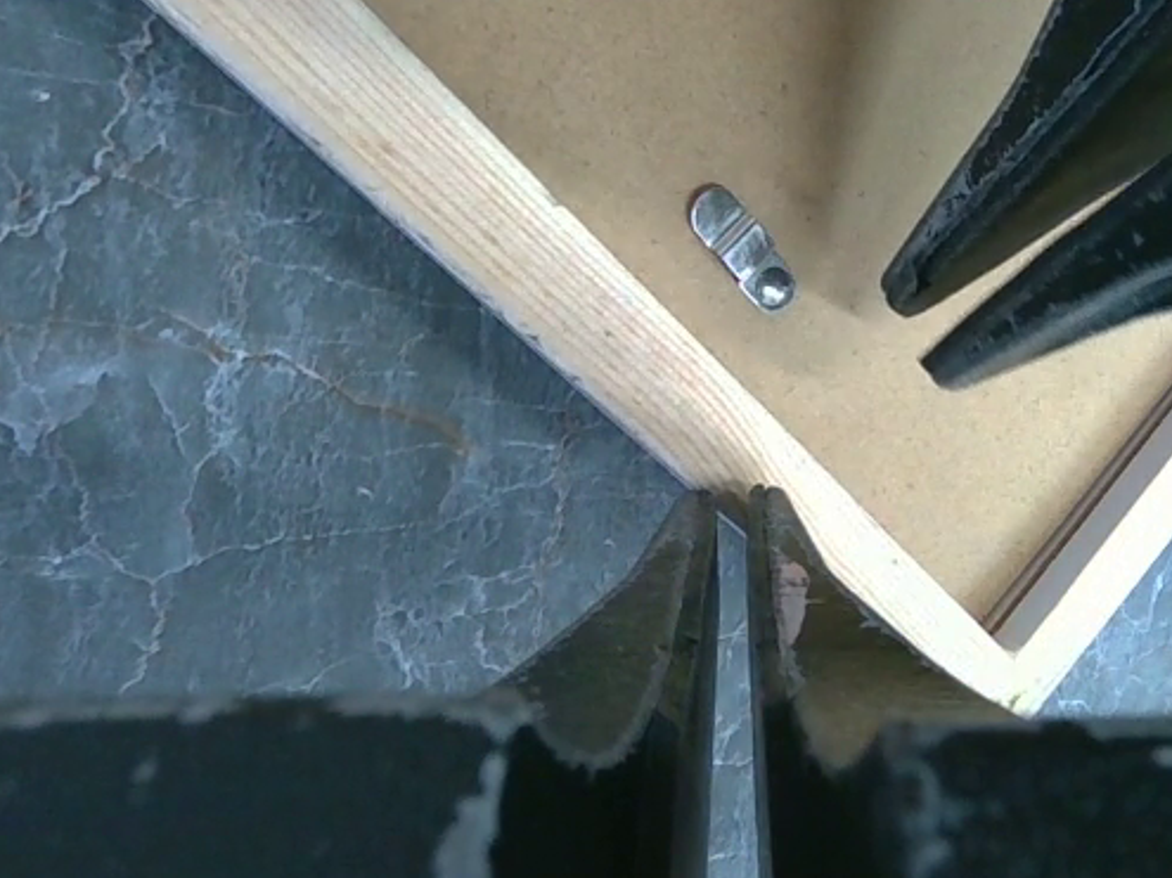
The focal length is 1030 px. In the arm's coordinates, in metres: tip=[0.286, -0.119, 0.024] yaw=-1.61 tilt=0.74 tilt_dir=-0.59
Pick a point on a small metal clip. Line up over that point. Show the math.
Small metal clip: pixel (730, 233)
Spot straight below the gripper: (679, 470)
Gap right in the image ≈ 0.003 m
Gap up in the image ≈ 0.039 m
Image right, in the arm's axes = (cos(yaw), sin(yaw)) = (cos(-1.61), sin(-1.61)) = (-0.039, -0.999)
Image up, in the arm's axes = (-sin(yaw), cos(yaw)) = (0.999, -0.039)
Move = gap right · image right + gap up · image up = 0.003 · (-0.039, -0.999) + 0.039 · (0.999, -0.039) = (0.039, -0.005) m
Target = tip + move = (0.286, -0.119) + (0.039, -0.005) = (0.325, -0.124) m
Distance to move = √(0.039² + (-0.005)²) = 0.039 m
Lined up already (within 0.02 m)? 0.039 ≥ 0.02, so no
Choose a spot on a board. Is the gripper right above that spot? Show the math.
Board: pixel (723, 1)
Spot straight below the gripper: (679, 470)
Gap right in the image ≈ 0.003 m
Gap up in the image ≈ 0.071 m
Image right, in the arm's axes = (cos(yaw), sin(yaw)) = (cos(-1.61), sin(-1.61)) = (-0.039, -0.999)
Image up, in the arm's axes = (-sin(yaw), cos(yaw)) = (0.999, -0.039)
Move = gap right · image right + gap up · image up = 0.003 · (-0.039, -0.999) + 0.071 · (0.999, -0.039) = (0.071, -0.006) m
Target = tip + move = (0.286, -0.119) + (0.071, -0.006) = (0.357, -0.125) m
Distance to move = √(0.071² + (-0.006)²) = 0.071 m
Lined up (within 0.02 m)? 0.071 ≥ 0.02, so no
